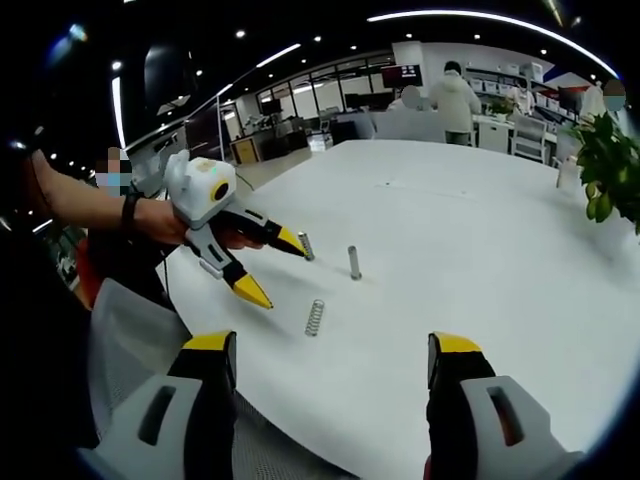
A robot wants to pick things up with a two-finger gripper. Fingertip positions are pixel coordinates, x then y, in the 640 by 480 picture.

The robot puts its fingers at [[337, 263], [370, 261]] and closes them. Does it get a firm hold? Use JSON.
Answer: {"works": true}

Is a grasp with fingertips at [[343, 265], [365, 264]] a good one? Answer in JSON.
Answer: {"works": true}

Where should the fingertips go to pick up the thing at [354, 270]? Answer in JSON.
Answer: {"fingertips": [[337, 262], [372, 264]]}

